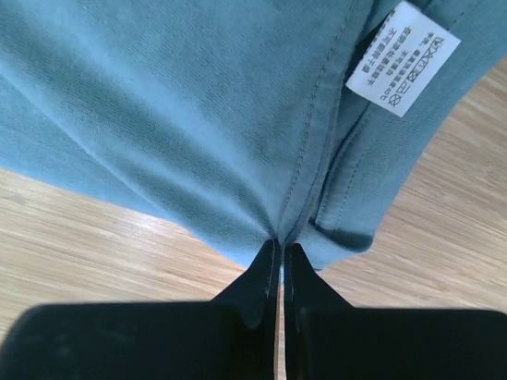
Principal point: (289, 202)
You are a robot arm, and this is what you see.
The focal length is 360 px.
> How would the fingertips need to move, in cm along the camera axes x right, y down, z forward, to reach the label? Give x, y, z.
(3.7, -6.1, -4.8)
